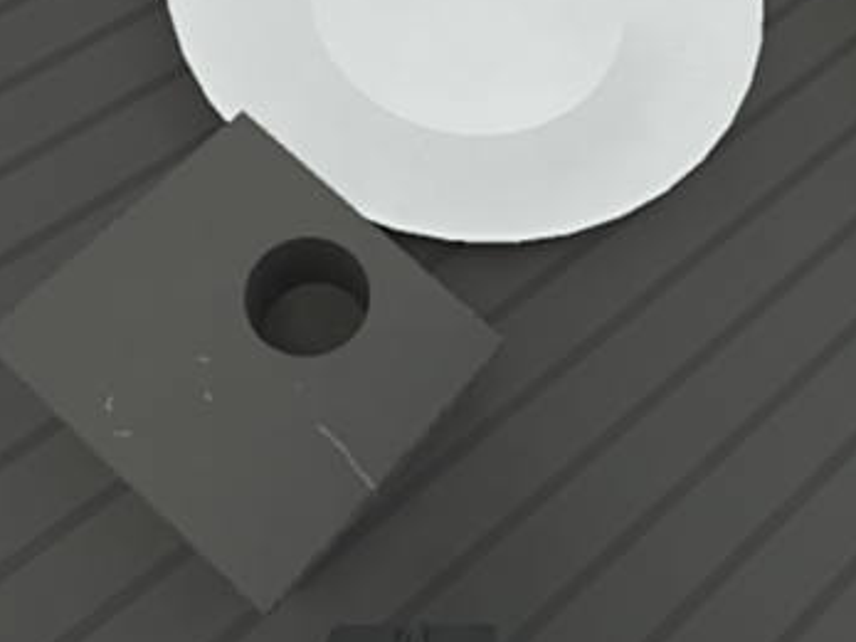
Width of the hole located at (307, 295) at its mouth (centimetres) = 2.3cm
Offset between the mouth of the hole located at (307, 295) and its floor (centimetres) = 3.1cm
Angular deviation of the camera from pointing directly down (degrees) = 14°
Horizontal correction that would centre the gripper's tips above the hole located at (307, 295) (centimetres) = 6.1cm
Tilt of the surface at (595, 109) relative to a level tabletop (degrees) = 26°
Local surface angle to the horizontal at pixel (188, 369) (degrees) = 0°
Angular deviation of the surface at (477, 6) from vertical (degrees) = 90°
